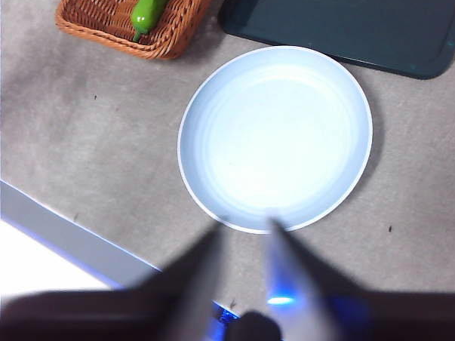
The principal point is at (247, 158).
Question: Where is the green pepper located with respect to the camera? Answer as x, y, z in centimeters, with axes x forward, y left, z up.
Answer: (42.6, 12.5, 18.2)

